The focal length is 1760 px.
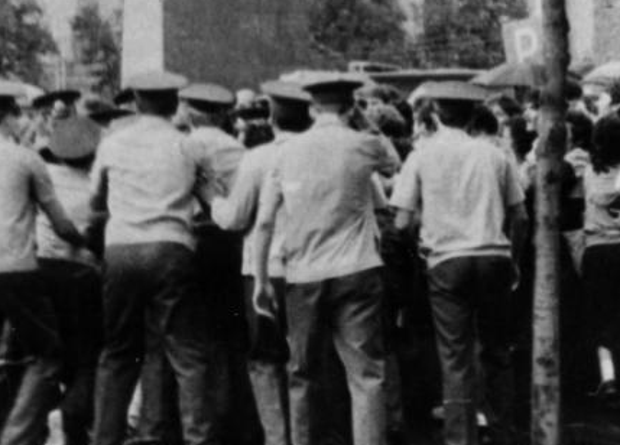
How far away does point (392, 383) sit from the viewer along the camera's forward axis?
31.3ft

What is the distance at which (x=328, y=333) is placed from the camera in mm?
8421

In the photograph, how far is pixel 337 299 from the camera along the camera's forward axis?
8.13m

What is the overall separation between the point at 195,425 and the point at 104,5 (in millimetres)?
49647

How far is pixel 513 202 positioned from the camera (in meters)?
8.98

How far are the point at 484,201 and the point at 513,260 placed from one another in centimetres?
57

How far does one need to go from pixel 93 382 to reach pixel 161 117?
166 centimetres

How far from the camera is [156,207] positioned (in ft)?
29.9

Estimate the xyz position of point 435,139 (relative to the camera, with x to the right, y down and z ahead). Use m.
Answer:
(0.63, -0.42, 8.89)

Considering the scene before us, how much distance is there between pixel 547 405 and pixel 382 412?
88 centimetres

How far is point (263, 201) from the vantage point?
8436mm

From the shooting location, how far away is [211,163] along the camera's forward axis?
9.33 meters

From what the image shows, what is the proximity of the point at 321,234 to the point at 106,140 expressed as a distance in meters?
1.73

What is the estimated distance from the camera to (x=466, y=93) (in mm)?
8902

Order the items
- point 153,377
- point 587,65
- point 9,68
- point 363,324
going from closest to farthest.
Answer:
point 363,324 → point 153,377 → point 587,65 → point 9,68

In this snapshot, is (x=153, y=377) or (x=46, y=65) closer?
(x=153, y=377)

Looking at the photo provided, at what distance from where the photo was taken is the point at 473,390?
8809 millimetres

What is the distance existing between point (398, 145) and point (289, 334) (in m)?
3.38

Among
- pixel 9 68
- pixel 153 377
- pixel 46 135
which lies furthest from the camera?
pixel 9 68

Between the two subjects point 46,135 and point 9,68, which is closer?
point 46,135

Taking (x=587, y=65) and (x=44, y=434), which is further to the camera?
(x=587, y=65)

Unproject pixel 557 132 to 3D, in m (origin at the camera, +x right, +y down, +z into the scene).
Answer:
(1.17, -0.43, 8.38)

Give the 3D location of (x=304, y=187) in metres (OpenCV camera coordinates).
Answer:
(-0.03, -0.16, 8.18)
